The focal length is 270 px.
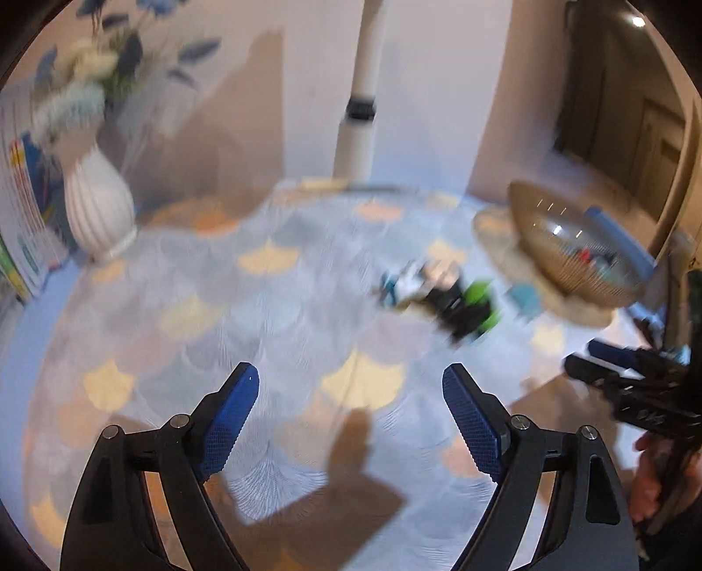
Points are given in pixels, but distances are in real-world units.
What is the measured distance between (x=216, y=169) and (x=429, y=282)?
33.9 cm

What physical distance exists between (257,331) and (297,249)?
3.89 inches

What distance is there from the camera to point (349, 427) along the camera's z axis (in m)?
0.148

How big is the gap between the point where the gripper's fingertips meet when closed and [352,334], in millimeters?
68

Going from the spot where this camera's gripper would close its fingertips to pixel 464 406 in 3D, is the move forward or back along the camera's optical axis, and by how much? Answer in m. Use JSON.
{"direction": "back", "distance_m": 0.043}

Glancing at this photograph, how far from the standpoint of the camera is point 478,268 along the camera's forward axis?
27.4 cm

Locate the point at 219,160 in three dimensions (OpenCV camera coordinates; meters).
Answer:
(-0.189, -0.195, 0.329)

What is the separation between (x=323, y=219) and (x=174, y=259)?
0.531ft

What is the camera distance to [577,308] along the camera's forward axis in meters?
0.247

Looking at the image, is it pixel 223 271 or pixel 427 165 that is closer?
pixel 223 271

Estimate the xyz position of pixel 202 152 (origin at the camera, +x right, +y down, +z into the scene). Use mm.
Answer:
(-211, -205, 311)

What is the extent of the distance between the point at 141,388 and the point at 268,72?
37.8cm

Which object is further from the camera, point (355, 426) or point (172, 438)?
point (355, 426)

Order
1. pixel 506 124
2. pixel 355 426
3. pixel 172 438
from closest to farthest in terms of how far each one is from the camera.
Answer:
pixel 172 438 → pixel 355 426 → pixel 506 124

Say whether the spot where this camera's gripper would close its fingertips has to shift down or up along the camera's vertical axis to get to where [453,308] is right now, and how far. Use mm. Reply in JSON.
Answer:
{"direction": "up", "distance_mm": 22}

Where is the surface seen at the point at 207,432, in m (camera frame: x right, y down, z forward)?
(-0.042, 0.041, 0.064)

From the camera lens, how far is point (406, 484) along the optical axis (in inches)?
4.89

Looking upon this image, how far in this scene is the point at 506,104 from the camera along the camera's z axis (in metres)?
0.324

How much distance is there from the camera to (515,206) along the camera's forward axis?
27.3 centimetres

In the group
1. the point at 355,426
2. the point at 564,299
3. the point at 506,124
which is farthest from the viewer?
the point at 506,124

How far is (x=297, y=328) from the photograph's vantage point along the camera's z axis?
0.642ft

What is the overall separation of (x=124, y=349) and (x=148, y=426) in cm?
7.0

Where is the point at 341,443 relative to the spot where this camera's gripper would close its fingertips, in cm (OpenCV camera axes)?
(-0.4, 5.3, 1.0)

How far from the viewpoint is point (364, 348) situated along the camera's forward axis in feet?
0.625

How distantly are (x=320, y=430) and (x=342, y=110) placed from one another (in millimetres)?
379

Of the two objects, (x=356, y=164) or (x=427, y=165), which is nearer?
(x=356, y=164)

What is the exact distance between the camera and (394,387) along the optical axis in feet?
0.560
